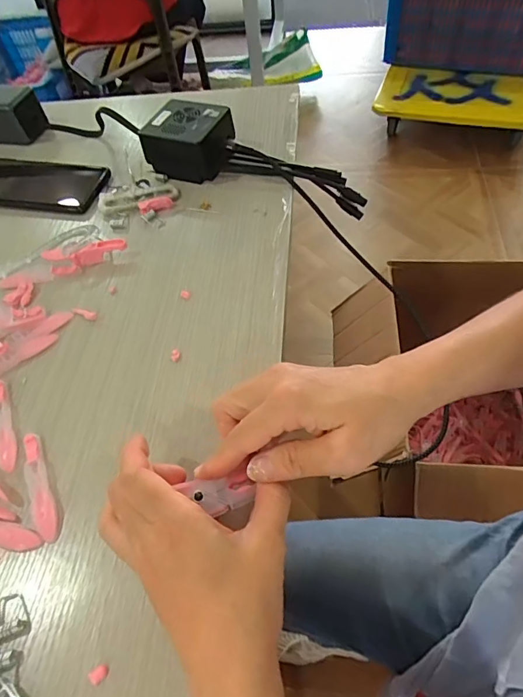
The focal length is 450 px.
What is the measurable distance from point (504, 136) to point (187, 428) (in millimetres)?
1749

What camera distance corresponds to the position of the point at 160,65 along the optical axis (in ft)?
4.885

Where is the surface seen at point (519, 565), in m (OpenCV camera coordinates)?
(0.183, 0.154, 0.318)

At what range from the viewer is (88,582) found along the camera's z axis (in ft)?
0.881

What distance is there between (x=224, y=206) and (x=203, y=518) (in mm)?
326

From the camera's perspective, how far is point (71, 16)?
1353 millimetres

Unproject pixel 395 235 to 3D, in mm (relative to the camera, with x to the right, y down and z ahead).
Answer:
(433, -365, 1452)

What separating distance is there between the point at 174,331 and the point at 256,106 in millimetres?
334

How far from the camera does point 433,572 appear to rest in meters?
0.422

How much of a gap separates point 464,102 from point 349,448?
1.765 metres

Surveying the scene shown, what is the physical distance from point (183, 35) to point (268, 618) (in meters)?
1.720

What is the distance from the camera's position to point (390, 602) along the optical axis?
43.3cm

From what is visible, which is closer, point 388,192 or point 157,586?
point 157,586

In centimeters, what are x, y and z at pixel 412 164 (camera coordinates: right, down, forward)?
(56.6, -68.5, 167.6)

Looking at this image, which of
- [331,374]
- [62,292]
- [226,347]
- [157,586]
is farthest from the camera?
[62,292]

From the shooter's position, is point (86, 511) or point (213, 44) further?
point (213, 44)

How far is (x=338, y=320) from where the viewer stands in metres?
0.959

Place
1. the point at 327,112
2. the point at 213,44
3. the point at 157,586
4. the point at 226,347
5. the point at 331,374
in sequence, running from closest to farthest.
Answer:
the point at 157,586 → the point at 331,374 → the point at 226,347 → the point at 327,112 → the point at 213,44

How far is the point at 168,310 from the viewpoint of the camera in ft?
1.270

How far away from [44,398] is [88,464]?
7.2 centimetres

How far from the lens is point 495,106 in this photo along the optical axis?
4.941 ft

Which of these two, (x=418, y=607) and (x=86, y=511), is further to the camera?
(x=418, y=607)

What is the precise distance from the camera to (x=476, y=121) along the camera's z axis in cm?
151.3
